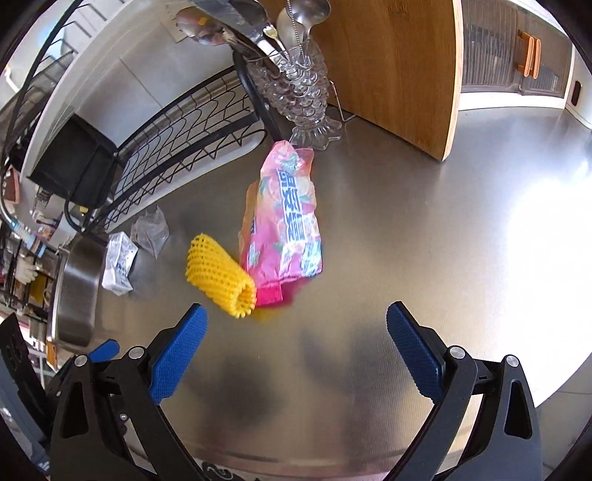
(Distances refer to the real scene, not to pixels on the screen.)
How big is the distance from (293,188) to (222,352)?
168 millimetres

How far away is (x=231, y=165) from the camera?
29.3 centimetres

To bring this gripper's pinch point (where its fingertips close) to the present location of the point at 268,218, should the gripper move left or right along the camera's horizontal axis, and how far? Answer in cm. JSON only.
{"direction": "left", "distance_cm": 2.5}

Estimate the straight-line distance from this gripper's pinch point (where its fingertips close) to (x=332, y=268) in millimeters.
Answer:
69

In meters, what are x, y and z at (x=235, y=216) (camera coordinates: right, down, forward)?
(-0.068, -0.030, 0.251)

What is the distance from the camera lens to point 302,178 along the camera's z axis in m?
0.22

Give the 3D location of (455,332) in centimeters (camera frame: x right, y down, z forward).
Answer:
(12.2, 6.8, 13.2)

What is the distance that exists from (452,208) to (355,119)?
0.548ft

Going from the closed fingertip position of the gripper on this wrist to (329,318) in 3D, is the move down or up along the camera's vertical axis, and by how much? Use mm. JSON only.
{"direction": "down", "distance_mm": 24}

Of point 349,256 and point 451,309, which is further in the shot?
point 349,256

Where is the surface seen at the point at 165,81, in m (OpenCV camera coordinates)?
(-0.265, -0.330, 0.318)

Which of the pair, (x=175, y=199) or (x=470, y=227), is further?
(x=175, y=199)

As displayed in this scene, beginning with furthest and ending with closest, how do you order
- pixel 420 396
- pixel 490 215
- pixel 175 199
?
1. pixel 175 199
2. pixel 490 215
3. pixel 420 396

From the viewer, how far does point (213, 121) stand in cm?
30.3

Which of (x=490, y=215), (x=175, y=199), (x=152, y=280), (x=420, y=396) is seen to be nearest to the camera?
(x=420, y=396)

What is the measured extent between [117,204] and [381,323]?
357 millimetres

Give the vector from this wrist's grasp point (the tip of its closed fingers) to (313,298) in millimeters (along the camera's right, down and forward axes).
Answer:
(14, 9, 55)

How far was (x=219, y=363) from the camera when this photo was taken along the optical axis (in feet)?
0.61

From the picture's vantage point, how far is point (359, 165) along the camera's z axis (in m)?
0.22

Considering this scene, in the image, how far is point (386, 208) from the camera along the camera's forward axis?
19.5 cm

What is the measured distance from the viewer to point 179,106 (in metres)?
0.37

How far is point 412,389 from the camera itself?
12.7 centimetres

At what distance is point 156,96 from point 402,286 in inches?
21.42

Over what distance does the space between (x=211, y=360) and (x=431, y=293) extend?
0.672 ft

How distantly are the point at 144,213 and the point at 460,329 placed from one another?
1.501ft

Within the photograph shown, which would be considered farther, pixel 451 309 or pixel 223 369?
pixel 223 369

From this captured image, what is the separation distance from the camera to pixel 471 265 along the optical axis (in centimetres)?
14.7
